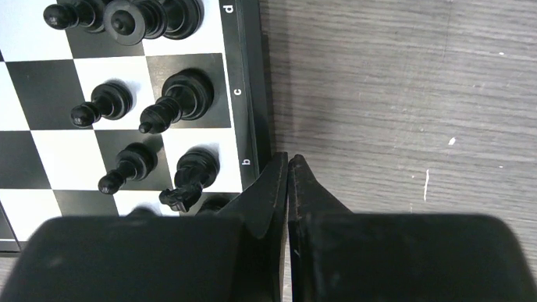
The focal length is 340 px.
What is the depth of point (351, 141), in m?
0.157
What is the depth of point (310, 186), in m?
0.102
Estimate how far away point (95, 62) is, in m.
0.140
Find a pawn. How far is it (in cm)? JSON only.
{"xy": [110, 104], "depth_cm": 14.0}
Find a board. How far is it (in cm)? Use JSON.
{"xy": [38, 161], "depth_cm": 16.0}
